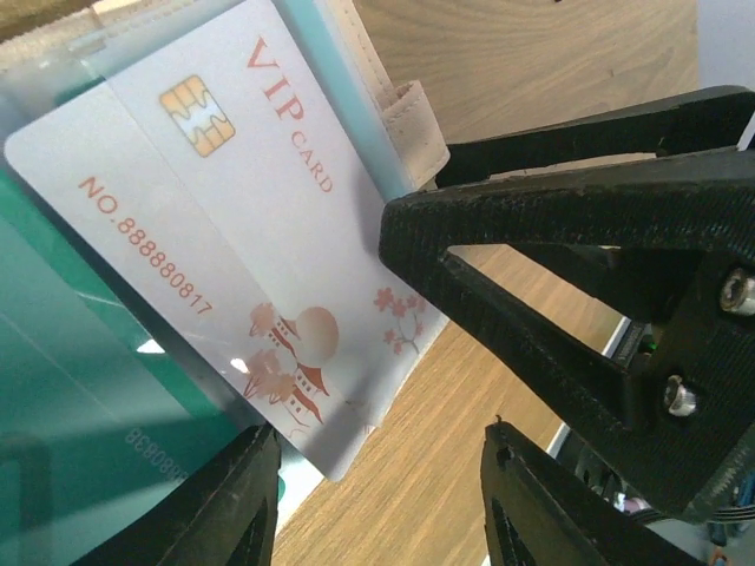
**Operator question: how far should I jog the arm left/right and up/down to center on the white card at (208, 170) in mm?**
Left by 30 mm, then up by 56 mm

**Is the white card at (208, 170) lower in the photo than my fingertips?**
No

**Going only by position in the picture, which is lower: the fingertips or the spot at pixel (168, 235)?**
The fingertips

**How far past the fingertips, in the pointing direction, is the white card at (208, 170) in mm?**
Around 10 mm

